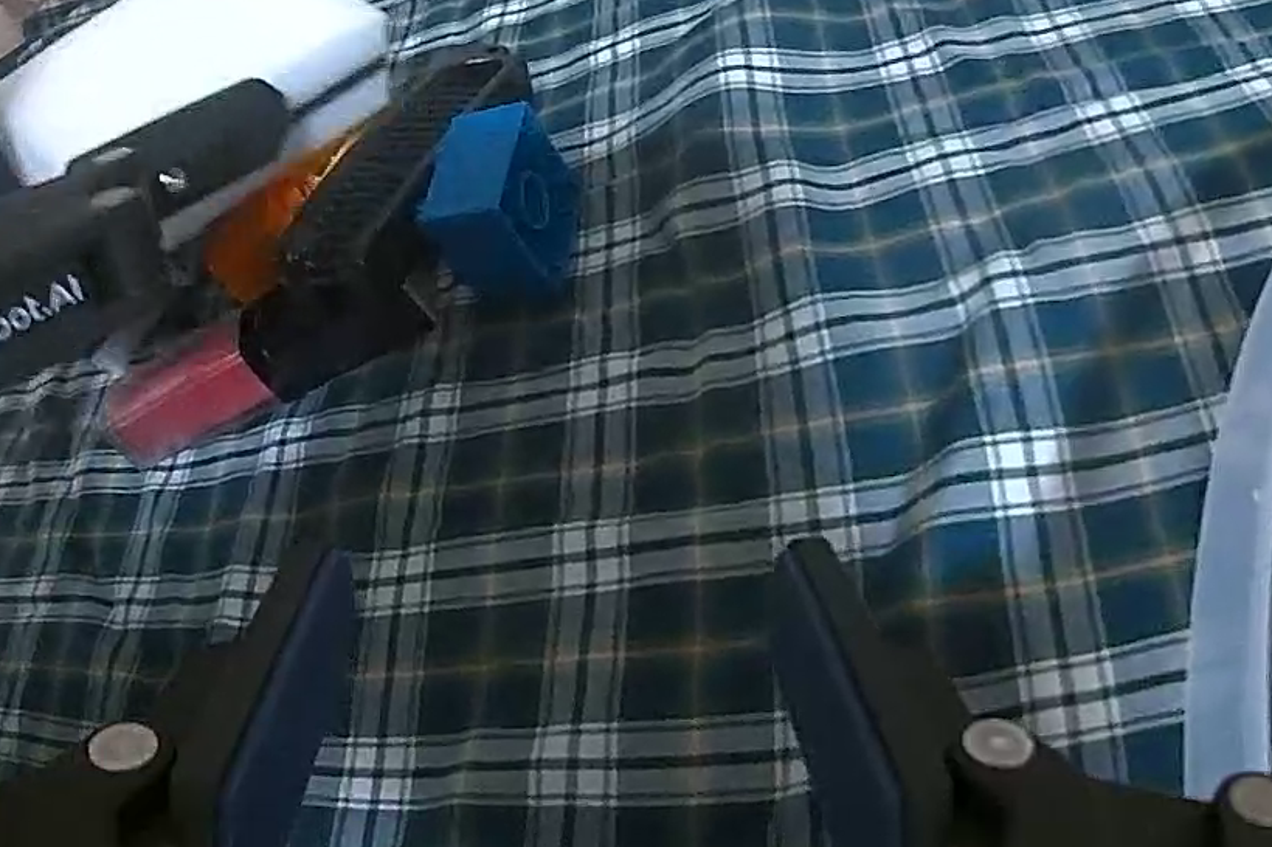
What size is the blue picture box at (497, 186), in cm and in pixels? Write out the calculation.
Real size ≈ 4.1 cm
Edges: (497, 107), (497, 295)
Apparent size = 295 - 107 = 188 px
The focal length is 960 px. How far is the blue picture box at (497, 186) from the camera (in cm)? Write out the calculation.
Depth = focal length * real size / apparent size = 960 * 4.1 / 188 = 20.9 cm
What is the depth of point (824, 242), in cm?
18.5
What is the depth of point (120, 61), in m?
0.20
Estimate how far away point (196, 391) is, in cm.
21.9
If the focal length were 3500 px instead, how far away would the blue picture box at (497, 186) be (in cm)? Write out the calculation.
Depth = focal length * real size / apparent size = 3500 * 4.1 / 188 = 76.3 cm
